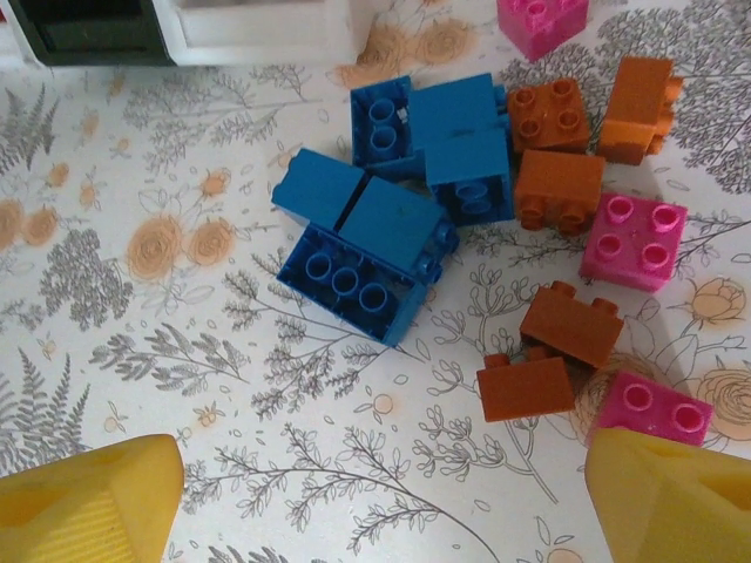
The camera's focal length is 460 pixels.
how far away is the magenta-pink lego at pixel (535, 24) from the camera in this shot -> Approximately 8 in
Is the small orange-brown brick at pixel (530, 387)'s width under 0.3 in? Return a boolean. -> False
